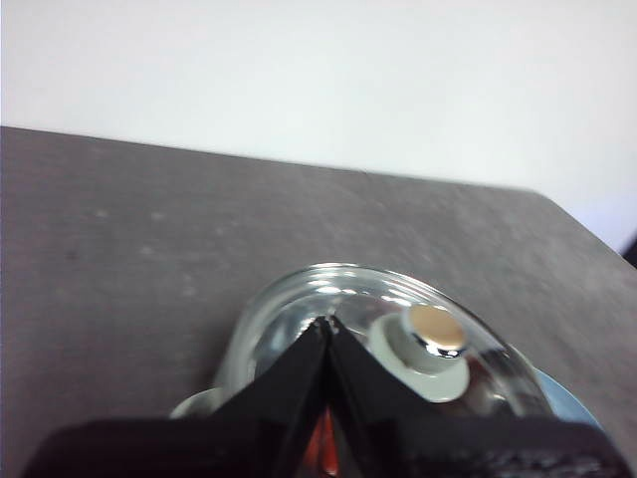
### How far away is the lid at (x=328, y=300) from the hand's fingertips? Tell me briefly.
Distance is 0.243 m.

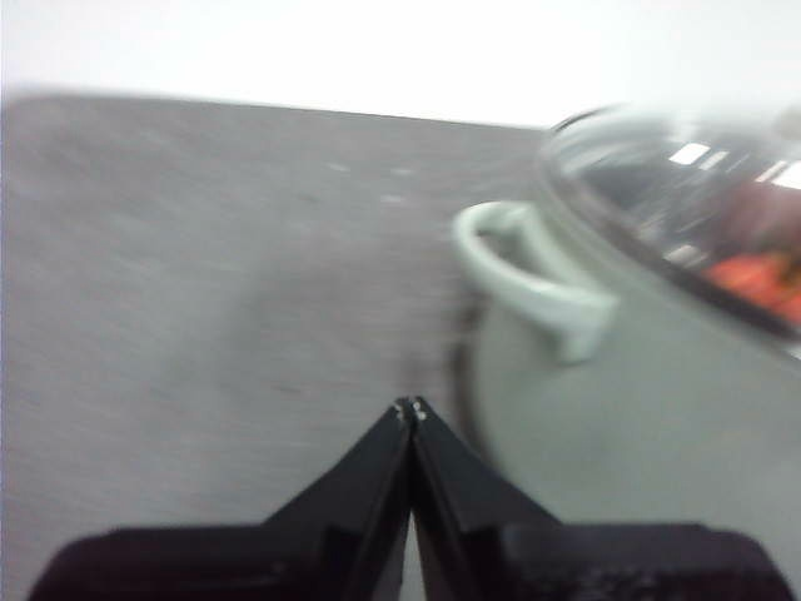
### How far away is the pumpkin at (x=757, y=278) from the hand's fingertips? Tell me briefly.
Distance is 0.199 m.

